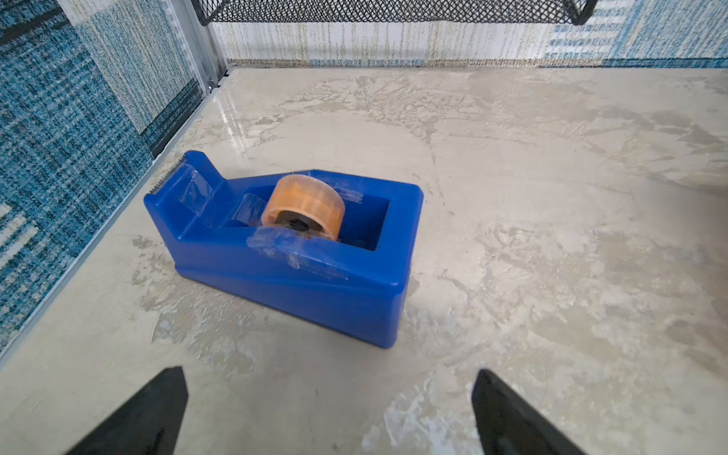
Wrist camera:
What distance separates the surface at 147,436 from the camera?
Roughly 7.5cm.
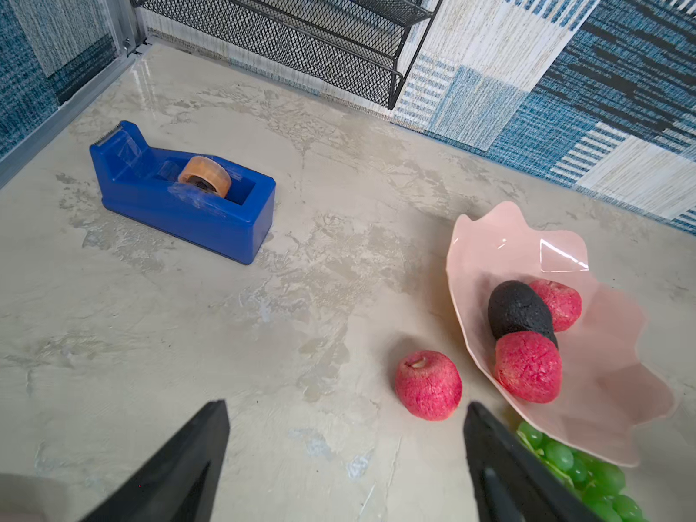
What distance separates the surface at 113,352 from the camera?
Roughly 22.7cm.
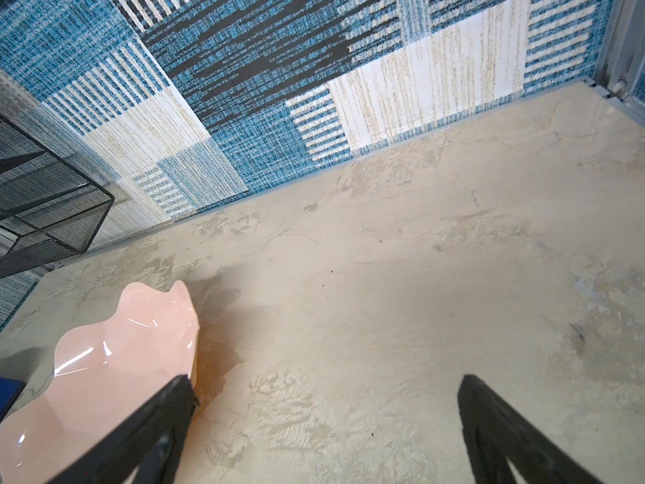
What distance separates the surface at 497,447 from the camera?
Roughly 7.5cm.
